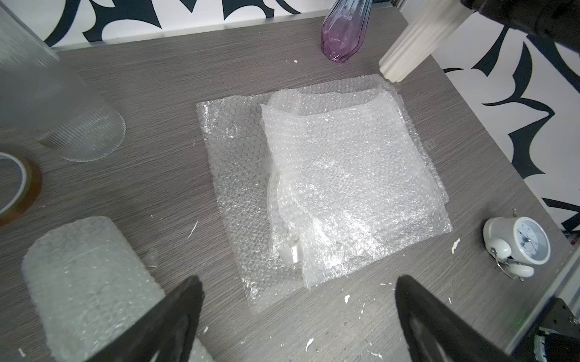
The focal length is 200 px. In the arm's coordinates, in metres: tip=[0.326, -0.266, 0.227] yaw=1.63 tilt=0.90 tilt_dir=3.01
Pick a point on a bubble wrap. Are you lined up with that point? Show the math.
Bubble wrap: pixel (329, 188)
Spot straight below the gripper: (260, 274)
Gap right in the image: about 0.102 m
Gap up in the image: about 0.120 m
Image right, in the arm's axes = (cos(yaw), sin(yaw)) = (cos(1.63), sin(1.63)) = (-0.059, 0.998)
Image up, in the arm's axes = (-sin(yaw), cos(yaw)) = (-0.998, -0.059)
Move = gap right * image right + gap up * image up = 0.102 * (-0.059, 0.998) + 0.120 * (-0.998, -0.059) = (-0.126, 0.095) m
Goal = tip + move = (0.326, -0.266) + (-0.126, 0.095) = (0.200, -0.171) m
Length of the move = sqrt((-0.126)^2 + 0.095^2) = 0.158 m
Lined up (within 0.02 m)? 0.158 >= 0.02, so no
